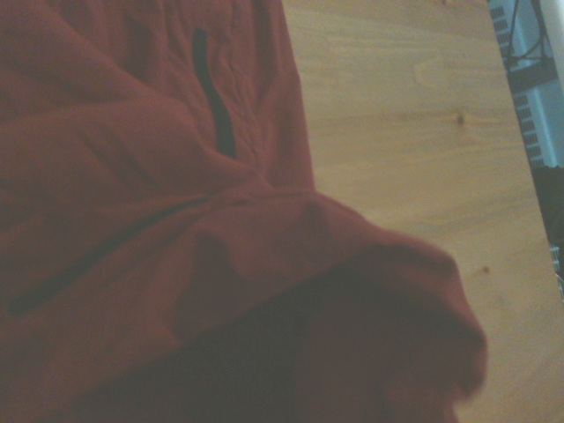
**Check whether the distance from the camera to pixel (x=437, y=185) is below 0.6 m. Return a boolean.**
true

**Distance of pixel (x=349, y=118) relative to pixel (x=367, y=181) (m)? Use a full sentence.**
Taking depth into account, pixel (x=367, y=181) and pixel (x=349, y=118) are 0.039 m apart.

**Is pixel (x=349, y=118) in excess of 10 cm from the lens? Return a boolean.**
true

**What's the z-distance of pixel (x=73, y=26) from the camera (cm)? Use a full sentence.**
The range from the camera to pixel (x=73, y=26) is 20.0 cm.

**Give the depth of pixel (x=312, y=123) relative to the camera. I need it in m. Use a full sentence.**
Pixel (x=312, y=123) lies at roughly 0.294 m from the camera.

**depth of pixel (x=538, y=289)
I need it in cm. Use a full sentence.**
The camera is separated from pixel (x=538, y=289) by 45.9 cm.

